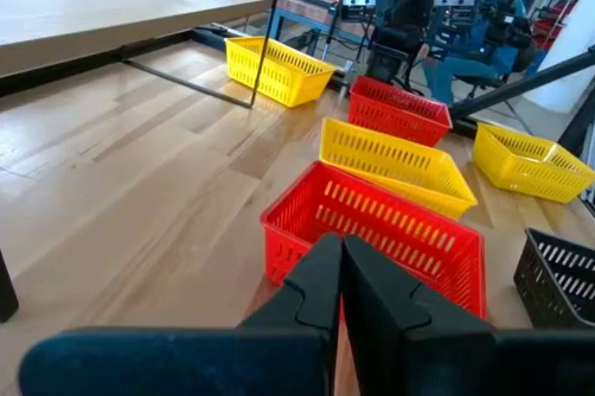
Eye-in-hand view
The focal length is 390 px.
Where's the black basket at x=587, y=289 relative to the claw, left or right?
a: right
b: left
a: right
Which way in the onboard image, up or down, gets the tool pointing at the black basket at x=587, y=289?
a: up
b: down
b: down
How far away does the black basket at x=587, y=289 sit from the point where this was shot?
a: 170 mm
b: 80 mm
c: 364 mm
c: 364 mm
